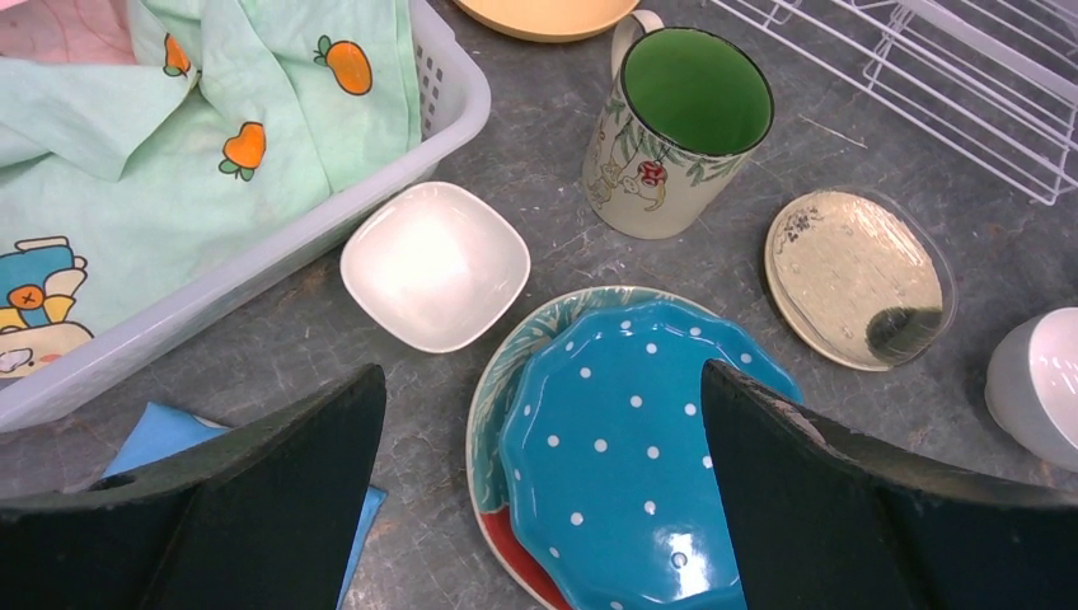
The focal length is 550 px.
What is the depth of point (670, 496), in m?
0.33
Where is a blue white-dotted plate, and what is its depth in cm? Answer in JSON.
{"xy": [615, 502], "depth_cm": 32.5}
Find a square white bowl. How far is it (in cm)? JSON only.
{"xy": [436, 259], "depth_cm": 36.6}
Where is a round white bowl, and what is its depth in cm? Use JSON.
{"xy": [1031, 390], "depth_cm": 36.4}
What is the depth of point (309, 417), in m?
0.10
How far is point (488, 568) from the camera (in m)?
0.33
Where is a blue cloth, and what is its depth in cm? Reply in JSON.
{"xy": [169, 431], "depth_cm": 30.9}
